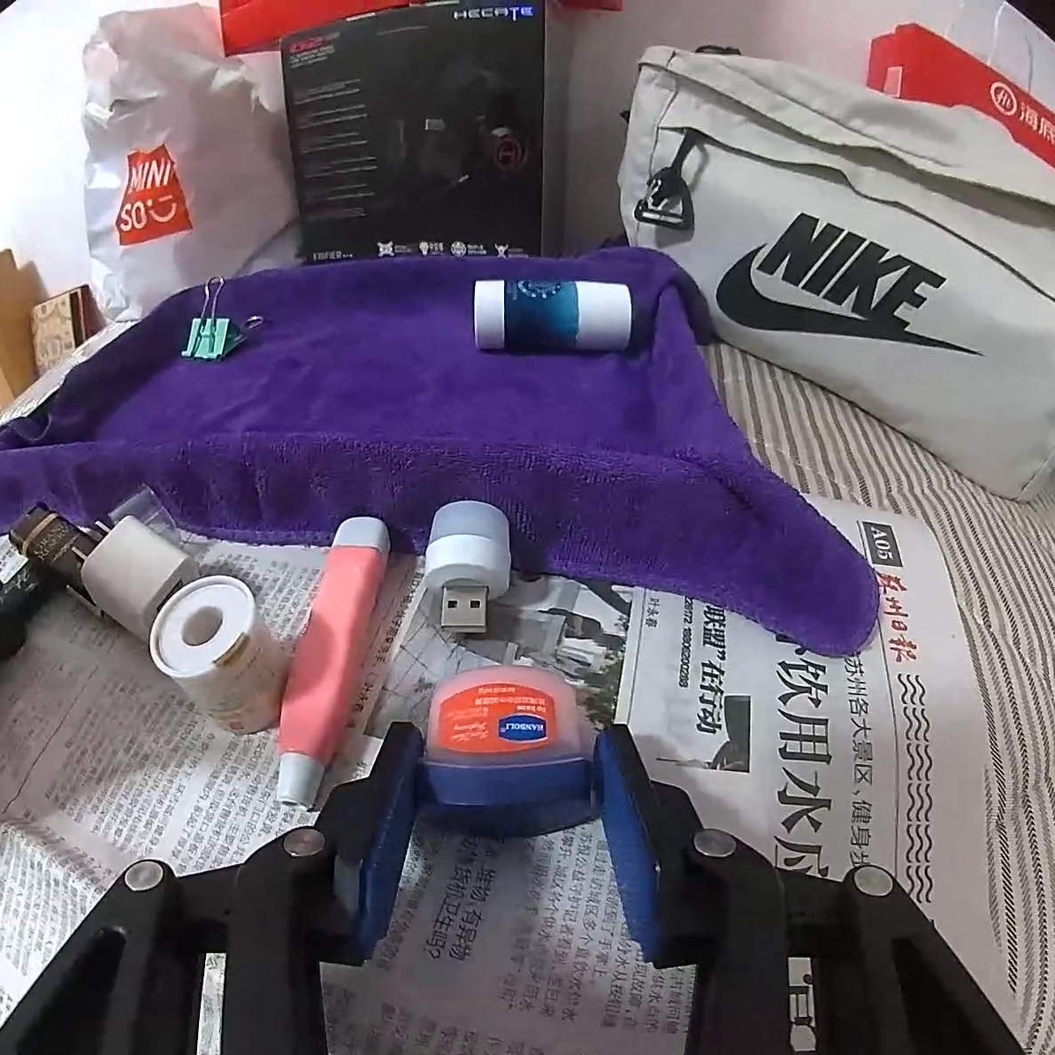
Operator: To reach the orange lid at (503, 751), which way would the white plug adapter at (131, 567) need to slide across the image, right or left?
A: right
B: left
Robot: A
Operator: In terms of width, is the small white USB lamp at (466, 557) larger than 5 cm?
A: Yes
B: No
Robot: B
Operator: Would a person carrying the small white USB lamp at (466, 557) over to the white plug adapter at (131, 567) have to move it toward the right or the left side of the photo?
A: right
B: left
Robot: B
Operator: On screen, must the orange lid at (503, 751) move down or up to reach the small white USB lamp at (466, 557)?
A: down
B: up
Robot: B
Operator: The white plug adapter at (131, 567) won't move. To reach it, does the orange lid at (503, 751) go up or down in the image?
A: up
B: down
Robot: A
